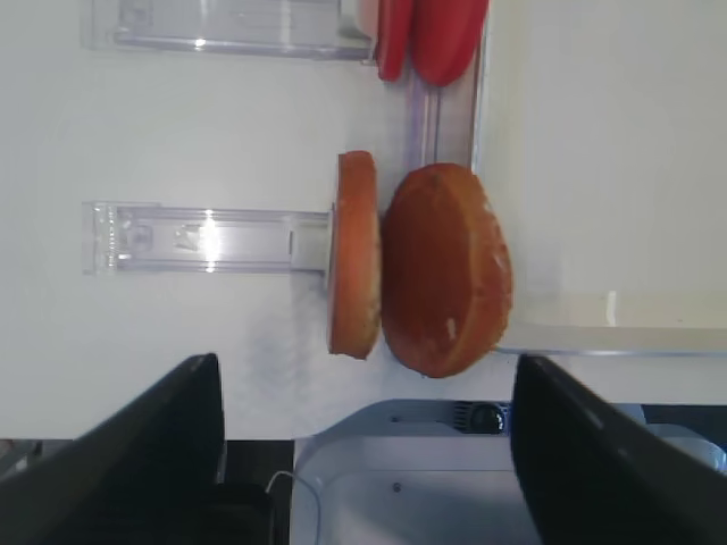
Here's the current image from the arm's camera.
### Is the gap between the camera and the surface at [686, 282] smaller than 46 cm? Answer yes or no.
Yes.

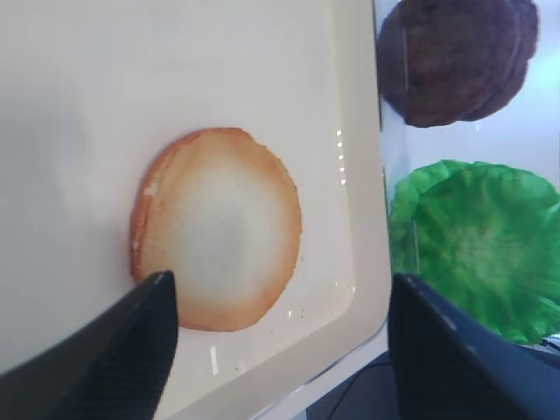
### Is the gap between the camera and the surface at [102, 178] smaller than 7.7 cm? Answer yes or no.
No.

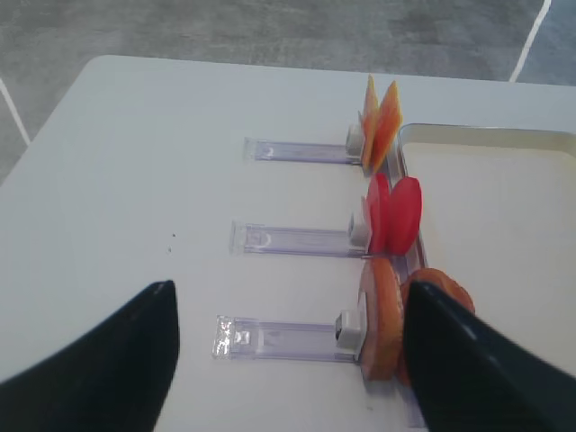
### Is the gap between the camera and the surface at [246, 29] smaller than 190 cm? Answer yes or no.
No.

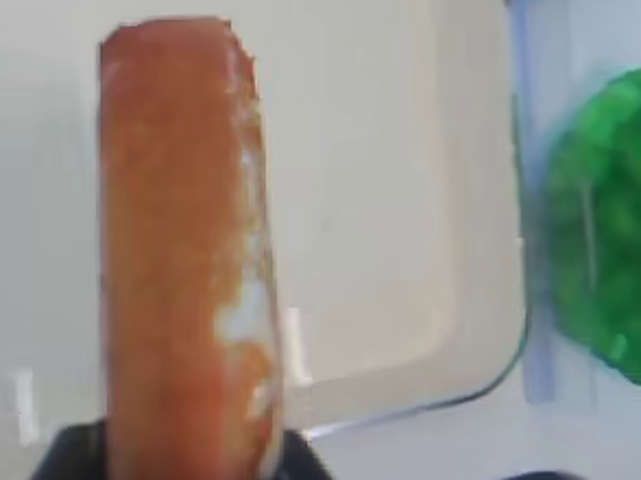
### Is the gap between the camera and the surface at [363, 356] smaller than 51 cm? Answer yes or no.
Yes.

